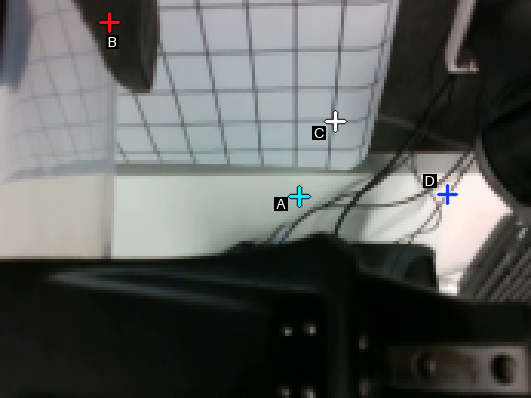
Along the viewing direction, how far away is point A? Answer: 0.528 m
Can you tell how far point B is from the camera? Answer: 0.082 m
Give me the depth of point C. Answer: 0.441 m
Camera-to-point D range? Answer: 0.542 m
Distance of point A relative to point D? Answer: 0.160 m
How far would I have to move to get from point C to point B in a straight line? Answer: 0.370 m
